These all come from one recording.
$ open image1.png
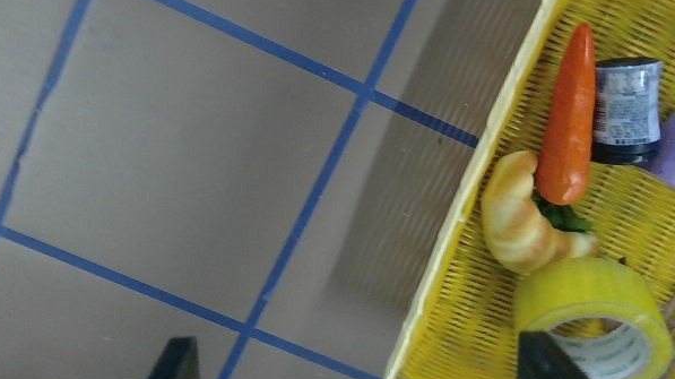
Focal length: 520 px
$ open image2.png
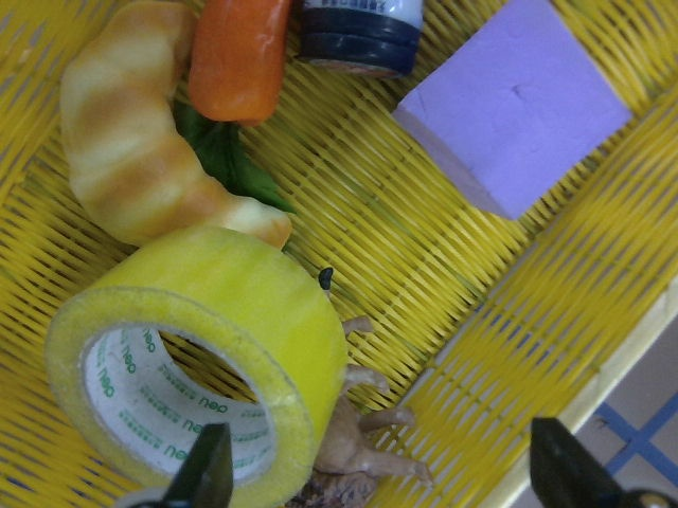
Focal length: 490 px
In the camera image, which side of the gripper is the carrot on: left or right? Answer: left
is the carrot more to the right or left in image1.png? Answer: right
